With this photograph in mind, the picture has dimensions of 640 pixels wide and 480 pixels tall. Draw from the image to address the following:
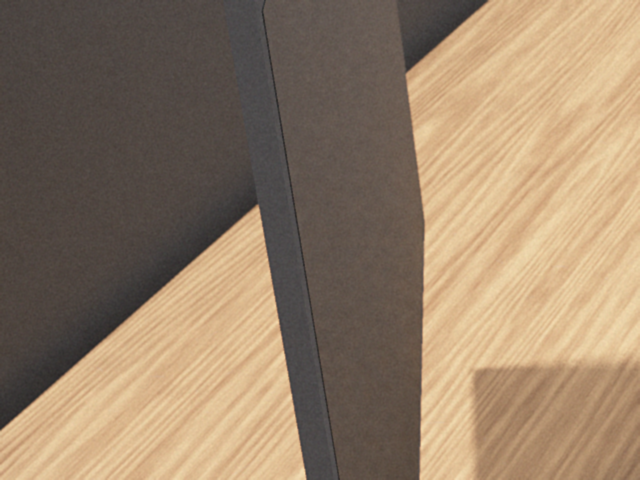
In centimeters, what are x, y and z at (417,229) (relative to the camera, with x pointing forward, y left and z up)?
(101.4, -5.4, 0.6)

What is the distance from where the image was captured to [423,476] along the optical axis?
104.5 cm

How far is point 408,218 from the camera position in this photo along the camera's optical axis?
3.116ft

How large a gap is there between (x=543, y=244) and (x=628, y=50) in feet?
1.18

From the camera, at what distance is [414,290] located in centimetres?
94.1

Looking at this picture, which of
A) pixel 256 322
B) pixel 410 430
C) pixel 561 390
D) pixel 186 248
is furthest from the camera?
pixel 186 248

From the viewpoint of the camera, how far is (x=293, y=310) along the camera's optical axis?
507mm

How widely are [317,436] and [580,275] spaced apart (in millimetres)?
728

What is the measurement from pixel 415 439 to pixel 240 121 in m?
0.61

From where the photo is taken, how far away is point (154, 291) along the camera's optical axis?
1.34m

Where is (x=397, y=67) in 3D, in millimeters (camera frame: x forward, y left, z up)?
(982, -41, 92)

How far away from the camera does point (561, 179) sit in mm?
1367

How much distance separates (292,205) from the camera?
0.50 m

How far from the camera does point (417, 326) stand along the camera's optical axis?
936mm

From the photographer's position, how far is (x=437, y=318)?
3.956 feet

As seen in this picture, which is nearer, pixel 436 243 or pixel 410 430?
pixel 410 430

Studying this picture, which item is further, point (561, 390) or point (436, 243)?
point (436, 243)

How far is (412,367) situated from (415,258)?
0.11 metres

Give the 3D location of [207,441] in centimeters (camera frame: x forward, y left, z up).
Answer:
(111.1, 6.8, -12.2)

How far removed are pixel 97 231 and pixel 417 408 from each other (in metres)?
0.45

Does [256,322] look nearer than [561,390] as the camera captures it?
No

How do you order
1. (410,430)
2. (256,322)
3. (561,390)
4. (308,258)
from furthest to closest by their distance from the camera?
(256,322) > (561,390) > (410,430) > (308,258)

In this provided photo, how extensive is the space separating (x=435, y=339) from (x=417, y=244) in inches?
7.56
